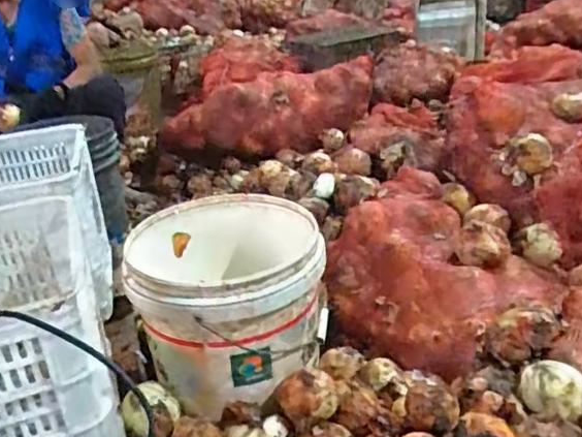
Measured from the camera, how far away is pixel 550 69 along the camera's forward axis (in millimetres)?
2213

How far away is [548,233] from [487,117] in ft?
1.05

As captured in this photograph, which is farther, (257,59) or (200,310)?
(257,59)

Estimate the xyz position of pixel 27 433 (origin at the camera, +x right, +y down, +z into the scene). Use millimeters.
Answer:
(-322, 262, 732)

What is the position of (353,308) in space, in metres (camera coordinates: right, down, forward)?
(0.117, 0.168, 1.142)

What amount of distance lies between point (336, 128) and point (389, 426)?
3.631 ft

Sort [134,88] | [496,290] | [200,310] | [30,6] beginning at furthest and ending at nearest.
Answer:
[134,88] → [30,6] → [496,290] → [200,310]

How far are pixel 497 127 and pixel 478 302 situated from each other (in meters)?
0.47

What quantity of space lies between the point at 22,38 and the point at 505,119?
1.30m

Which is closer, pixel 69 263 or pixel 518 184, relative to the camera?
pixel 69 263

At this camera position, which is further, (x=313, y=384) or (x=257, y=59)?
(x=257, y=59)

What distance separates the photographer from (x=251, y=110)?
183.8 centimetres

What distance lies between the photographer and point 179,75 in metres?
2.57

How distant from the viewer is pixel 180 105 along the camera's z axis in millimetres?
2567

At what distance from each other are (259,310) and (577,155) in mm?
846

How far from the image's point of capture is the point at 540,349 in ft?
2.89

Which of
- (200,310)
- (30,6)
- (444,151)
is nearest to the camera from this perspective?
(200,310)

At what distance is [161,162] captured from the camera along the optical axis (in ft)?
6.20

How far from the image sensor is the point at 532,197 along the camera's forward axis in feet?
3.87

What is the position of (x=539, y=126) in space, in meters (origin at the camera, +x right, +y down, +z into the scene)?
(0.532, -0.198, 1.308)

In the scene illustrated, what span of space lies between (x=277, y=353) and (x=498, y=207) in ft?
1.98

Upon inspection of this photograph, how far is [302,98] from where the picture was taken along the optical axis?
5.940 ft

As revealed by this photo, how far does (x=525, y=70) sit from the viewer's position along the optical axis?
2245mm
